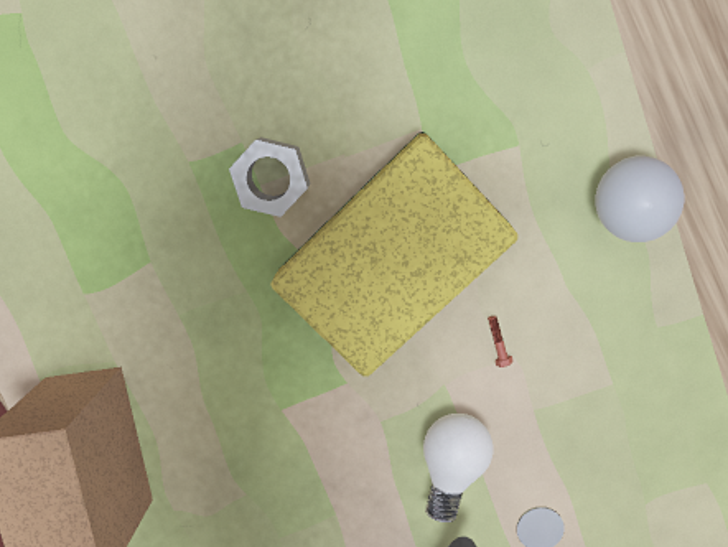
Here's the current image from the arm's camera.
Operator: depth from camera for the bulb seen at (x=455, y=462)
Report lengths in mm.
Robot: 434 mm or so.
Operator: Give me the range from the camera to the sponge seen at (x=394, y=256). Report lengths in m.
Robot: It's 0.417 m away.
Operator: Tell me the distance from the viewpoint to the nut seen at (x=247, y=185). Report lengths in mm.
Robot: 426 mm.
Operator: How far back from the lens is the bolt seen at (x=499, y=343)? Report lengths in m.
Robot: It's roughly 0.450 m from the lens.
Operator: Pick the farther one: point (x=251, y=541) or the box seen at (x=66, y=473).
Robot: Looks like point (x=251, y=541).
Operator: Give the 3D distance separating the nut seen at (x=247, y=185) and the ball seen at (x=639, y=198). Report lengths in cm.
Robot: Looks like 17.8 cm.
